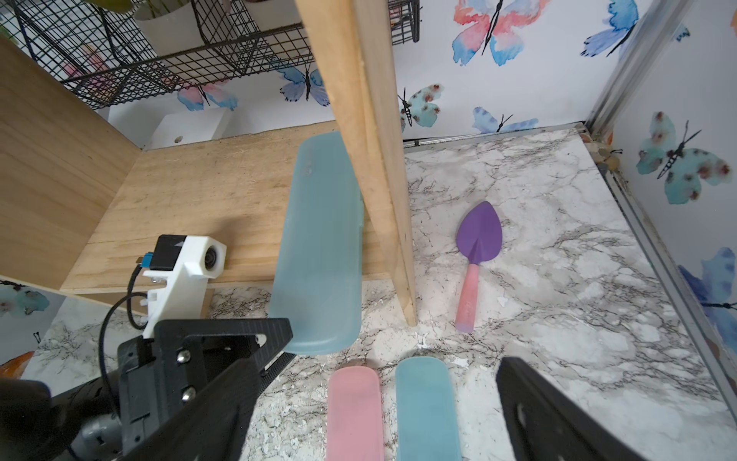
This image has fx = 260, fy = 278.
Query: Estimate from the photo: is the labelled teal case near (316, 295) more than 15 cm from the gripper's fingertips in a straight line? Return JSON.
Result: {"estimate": false}
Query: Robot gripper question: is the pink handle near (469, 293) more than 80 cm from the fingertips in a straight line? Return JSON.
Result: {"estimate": false}
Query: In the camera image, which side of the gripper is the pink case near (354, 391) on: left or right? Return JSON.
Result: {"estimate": "left"}
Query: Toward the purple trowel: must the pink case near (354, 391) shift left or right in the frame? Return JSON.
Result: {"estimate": "right"}
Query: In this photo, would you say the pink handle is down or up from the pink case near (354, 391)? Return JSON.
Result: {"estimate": "up"}
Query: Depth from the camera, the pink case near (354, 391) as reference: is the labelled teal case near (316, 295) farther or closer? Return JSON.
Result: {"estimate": "closer"}
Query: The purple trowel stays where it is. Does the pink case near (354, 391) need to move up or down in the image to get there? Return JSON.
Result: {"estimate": "up"}
